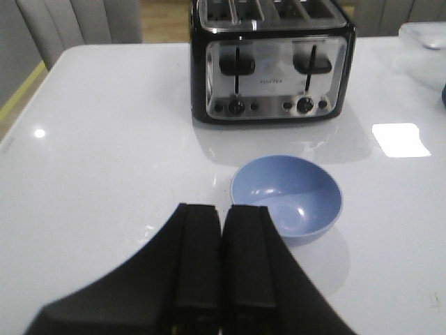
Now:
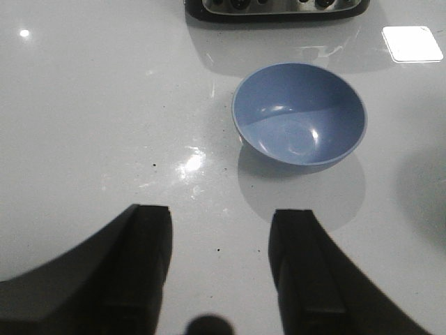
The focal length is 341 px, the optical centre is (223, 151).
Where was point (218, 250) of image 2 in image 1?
hidden
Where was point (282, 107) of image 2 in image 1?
[273, 190]
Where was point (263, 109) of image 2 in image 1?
[256, 192]
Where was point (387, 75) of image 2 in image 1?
[361, 165]
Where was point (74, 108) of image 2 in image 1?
[96, 194]
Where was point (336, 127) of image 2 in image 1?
[319, 206]
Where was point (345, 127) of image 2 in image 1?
[327, 206]
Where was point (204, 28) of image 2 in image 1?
[207, 129]
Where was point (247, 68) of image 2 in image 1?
[243, 160]
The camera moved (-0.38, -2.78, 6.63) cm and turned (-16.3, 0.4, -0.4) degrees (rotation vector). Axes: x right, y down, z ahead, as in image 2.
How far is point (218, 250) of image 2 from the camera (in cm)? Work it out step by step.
Same point in image 1: hidden, so can't triangulate
Depth by eye ≈ 32.4 cm
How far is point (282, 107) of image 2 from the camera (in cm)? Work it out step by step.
Same point in image 1: (273, 190)
Lens distortion: small
Corrected for the turn = (273, 190) rotated by (16.3, -0.4, 0.4) degrees = (271, 93)
Shift in y = 93 - 107 = -14 px
Pixels from centre = 93 - 151 = -58 px
Depth = (focal length * move down - pixels from centre * move ahead) / shift = (341 * (-2.78) - (-58) * 6.63) / (-14) = (-947.98 - (-384.54)) / (-14) = -563.44 / (-14) = 40.2 cm
